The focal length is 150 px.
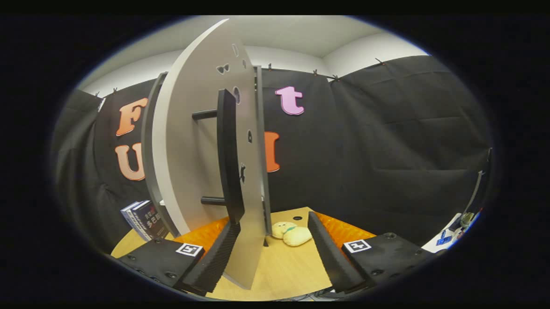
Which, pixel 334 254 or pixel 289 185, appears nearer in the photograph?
pixel 334 254

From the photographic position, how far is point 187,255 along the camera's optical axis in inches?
2.25

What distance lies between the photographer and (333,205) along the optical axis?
43.76 inches

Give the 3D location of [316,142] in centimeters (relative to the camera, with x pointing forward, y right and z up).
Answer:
(107.6, 29.9, 10.3)

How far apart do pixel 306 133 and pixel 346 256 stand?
104.1 cm

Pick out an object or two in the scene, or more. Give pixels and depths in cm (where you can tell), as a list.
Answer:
- wooden desk [282, 275]
- pale yellow plush toy [292, 233]: 61.2 cm
- grey cabinet door [203, 144]
- black bar handle [228, 154]

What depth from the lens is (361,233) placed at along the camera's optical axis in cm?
8.8

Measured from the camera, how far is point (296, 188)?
1.060 metres

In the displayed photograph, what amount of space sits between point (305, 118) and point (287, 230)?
84.2 centimetres

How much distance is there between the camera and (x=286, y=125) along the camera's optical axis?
1.036 meters

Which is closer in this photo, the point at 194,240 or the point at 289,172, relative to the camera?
the point at 194,240

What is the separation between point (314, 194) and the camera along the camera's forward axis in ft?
3.553

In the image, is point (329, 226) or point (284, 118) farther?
point (284, 118)

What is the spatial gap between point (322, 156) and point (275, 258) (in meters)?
0.835

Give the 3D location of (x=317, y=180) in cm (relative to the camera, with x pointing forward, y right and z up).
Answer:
(108.3, 31.4, -21.8)

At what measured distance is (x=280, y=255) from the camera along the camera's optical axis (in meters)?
0.499

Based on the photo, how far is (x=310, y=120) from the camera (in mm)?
1066

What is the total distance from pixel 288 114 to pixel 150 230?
1.121m
